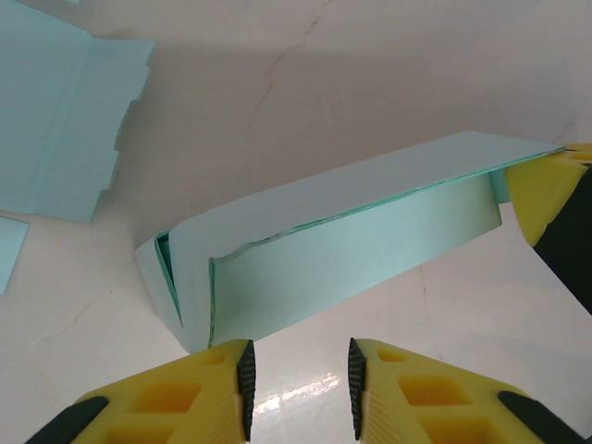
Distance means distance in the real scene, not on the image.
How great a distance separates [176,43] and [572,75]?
42.8 centimetres

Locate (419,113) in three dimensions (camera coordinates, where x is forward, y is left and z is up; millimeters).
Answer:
(293, -99, 87)

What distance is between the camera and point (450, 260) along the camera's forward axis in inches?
11.73

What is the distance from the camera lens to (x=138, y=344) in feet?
0.63

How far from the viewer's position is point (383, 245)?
0.14 meters

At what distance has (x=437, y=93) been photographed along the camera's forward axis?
304mm

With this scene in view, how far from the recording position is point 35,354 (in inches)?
6.73

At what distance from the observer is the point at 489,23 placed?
1.121 ft

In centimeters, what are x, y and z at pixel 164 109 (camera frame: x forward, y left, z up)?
(20.5, 7.5, 6.3)

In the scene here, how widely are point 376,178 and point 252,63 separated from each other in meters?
0.14

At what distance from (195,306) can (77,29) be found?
168mm

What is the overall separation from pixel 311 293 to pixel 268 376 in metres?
0.12

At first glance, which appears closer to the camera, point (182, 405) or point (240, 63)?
point (182, 405)

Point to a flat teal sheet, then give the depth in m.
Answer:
(65,120), 0.182 m

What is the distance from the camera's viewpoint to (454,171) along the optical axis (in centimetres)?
12.4

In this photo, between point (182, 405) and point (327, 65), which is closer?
point (182, 405)

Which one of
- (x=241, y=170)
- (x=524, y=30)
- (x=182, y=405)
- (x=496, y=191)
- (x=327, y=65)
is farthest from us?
(x=524, y=30)

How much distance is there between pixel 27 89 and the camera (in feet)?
0.58
